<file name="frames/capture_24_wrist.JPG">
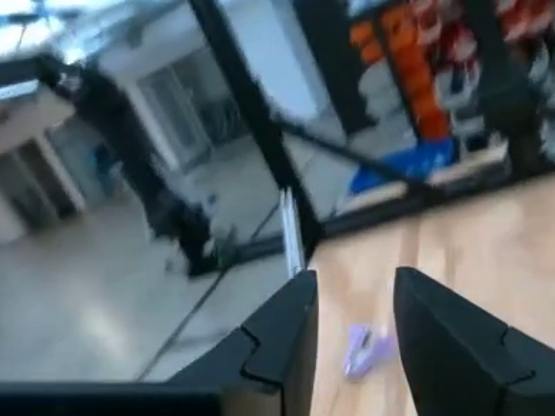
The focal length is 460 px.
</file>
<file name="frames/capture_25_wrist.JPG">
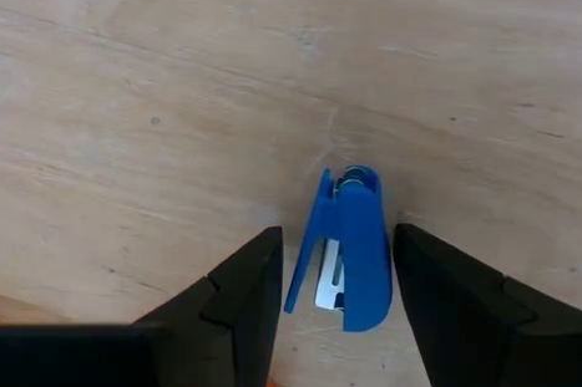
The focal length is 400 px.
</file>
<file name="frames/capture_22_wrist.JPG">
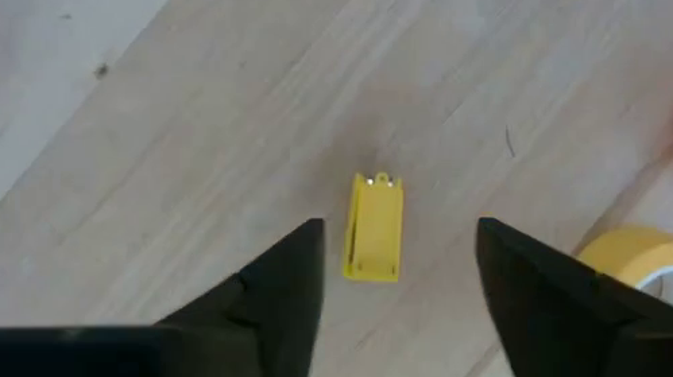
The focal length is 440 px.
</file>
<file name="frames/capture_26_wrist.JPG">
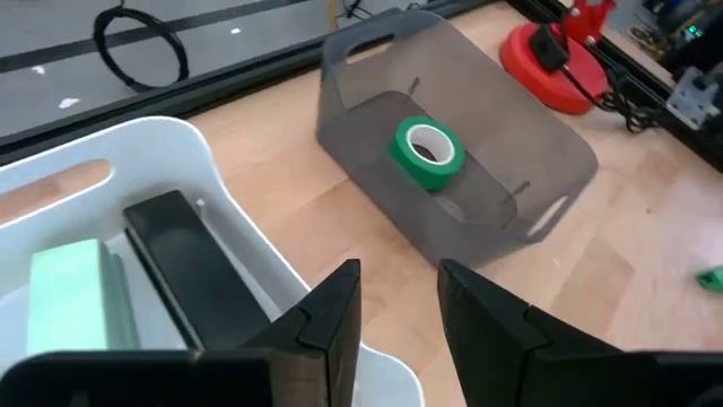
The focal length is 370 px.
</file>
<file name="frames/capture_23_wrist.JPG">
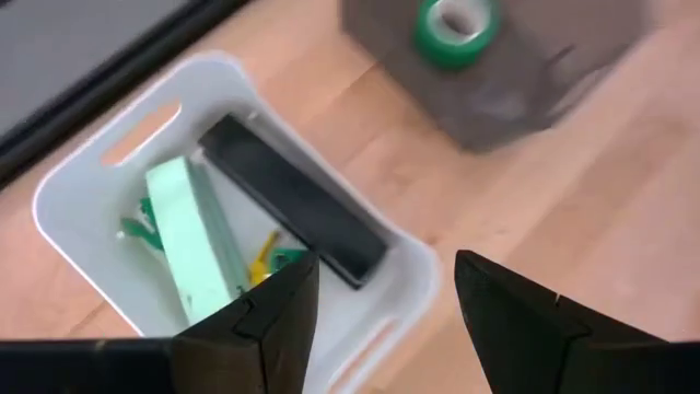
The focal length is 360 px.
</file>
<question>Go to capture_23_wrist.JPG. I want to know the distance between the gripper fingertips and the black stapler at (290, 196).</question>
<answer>12.1 centimeters</answer>
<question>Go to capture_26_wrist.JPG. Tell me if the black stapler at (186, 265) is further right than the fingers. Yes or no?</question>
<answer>No</answer>
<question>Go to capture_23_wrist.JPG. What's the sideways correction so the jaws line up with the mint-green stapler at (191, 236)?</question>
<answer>Left: 10.6 centimeters</answer>
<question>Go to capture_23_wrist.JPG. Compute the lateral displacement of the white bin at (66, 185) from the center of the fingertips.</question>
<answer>Left: 17.5 centimeters</answer>
